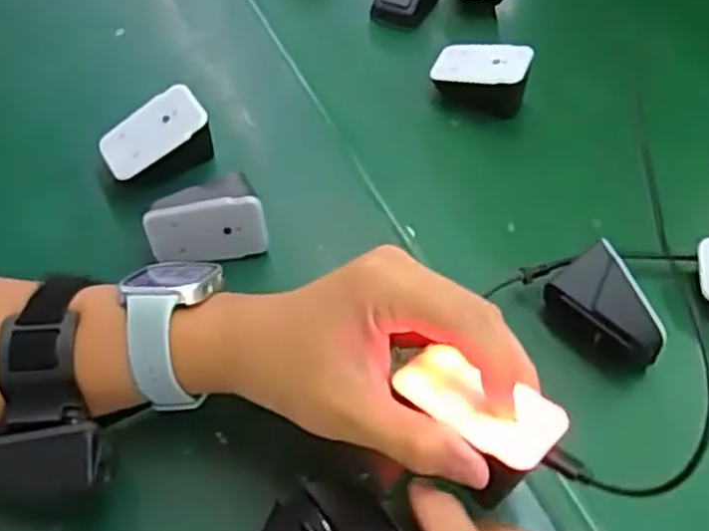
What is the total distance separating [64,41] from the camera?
0.589 meters

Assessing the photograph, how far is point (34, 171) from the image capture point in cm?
52.8

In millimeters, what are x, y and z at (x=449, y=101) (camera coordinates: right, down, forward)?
(68, -120, 548)

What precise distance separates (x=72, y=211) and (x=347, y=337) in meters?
0.268

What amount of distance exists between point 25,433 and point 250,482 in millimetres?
116

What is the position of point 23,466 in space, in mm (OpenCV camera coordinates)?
(-147, 88, 353)

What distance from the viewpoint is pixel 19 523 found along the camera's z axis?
39.6cm

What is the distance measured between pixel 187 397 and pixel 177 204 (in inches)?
4.73

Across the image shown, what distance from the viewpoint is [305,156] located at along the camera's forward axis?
56.3 centimetres

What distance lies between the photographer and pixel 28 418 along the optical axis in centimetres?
36.5

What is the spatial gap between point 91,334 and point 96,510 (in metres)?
0.100

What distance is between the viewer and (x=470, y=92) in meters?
0.538

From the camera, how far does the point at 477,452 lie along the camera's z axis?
30.9 centimetres

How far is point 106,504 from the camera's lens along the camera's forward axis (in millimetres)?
407

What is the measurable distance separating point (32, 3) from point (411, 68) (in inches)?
12.39

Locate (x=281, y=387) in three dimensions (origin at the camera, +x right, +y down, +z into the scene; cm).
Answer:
(-3.3, 5.2, 34.7)

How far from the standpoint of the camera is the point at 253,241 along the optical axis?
46.2 cm
